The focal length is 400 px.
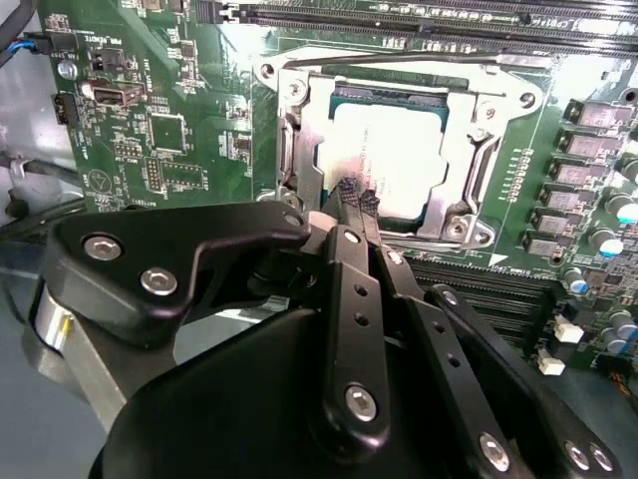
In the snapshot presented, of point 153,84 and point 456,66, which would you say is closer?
point 456,66

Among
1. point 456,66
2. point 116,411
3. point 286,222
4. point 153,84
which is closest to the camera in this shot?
point 116,411

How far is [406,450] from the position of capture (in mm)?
66

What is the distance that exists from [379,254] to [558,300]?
0.287 feet

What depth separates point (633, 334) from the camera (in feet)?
0.552

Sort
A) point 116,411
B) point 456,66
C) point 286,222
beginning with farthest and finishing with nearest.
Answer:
point 456,66 → point 286,222 → point 116,411

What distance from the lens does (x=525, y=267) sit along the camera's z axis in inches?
6.63

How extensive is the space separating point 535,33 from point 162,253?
0.131 metres

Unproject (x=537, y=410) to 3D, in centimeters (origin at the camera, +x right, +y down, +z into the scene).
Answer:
(4.8, 3.7, 8.4)

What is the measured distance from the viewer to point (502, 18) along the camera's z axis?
12.5cm

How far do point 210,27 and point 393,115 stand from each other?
0.246ft

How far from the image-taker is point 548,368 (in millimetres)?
169

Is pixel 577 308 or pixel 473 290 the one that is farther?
pixel 473 290

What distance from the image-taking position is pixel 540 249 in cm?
15.6

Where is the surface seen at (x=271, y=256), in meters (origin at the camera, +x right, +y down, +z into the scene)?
(-0.012, 0.005, 0.106)

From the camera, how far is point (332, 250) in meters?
0.107

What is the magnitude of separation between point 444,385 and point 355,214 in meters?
0.074

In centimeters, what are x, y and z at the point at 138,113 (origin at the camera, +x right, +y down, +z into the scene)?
(-7.7, -5.3, 16.9)

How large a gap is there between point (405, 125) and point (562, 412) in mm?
99

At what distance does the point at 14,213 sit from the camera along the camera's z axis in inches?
8.90

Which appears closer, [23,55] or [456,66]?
[456,66]

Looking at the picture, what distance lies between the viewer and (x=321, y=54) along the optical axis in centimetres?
14.2

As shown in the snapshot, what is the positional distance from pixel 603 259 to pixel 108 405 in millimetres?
180
